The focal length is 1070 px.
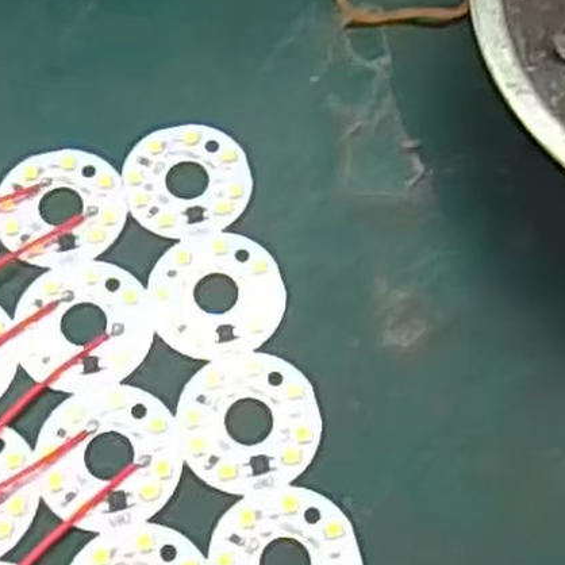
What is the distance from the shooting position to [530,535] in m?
0.230

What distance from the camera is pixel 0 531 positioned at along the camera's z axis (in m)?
0.225

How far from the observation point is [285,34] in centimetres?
27.9

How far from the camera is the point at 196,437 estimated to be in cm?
23.5

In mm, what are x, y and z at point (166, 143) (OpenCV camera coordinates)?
(-29, -34, 263)

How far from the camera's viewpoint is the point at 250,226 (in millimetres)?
256

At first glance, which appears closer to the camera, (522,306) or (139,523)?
(139,523)

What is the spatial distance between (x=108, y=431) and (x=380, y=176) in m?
0.090

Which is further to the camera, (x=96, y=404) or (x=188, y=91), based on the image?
(x=188, y=91)

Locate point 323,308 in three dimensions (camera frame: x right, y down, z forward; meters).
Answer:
(0.010, 0.006, 0.248)

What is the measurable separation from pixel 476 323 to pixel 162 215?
0.078 metres

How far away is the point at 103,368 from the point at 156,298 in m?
0.020

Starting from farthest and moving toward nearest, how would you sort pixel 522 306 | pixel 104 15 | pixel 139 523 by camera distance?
pixel 104 15 → pixel 522 306 → pixel 139 523

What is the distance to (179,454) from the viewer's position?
0.233 metres

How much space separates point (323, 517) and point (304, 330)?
1.65 inches

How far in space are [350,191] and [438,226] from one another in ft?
0.075

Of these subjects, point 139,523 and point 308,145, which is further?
point 308,145

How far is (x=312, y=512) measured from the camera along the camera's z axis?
0.230 m

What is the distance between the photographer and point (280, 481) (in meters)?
0.231

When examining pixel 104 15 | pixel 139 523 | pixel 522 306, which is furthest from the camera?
pixel 104 15

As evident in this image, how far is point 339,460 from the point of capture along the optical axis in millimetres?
235

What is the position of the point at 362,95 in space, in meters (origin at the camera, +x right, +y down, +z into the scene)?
(0.021, -0.048, 0.273)
